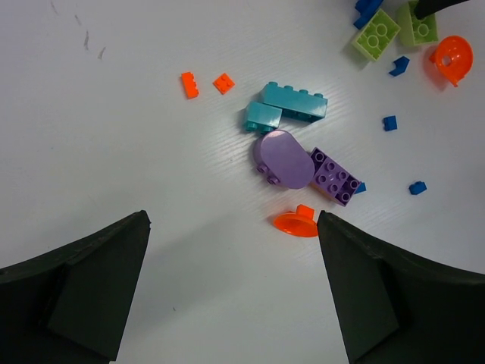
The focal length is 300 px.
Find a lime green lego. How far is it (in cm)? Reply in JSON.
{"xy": [376, 36], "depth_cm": 31.1}
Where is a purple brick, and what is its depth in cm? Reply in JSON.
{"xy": [332, 180], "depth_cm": 30.6}
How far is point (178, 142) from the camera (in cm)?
29.7
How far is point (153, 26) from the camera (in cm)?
29.0
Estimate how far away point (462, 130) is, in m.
0.354
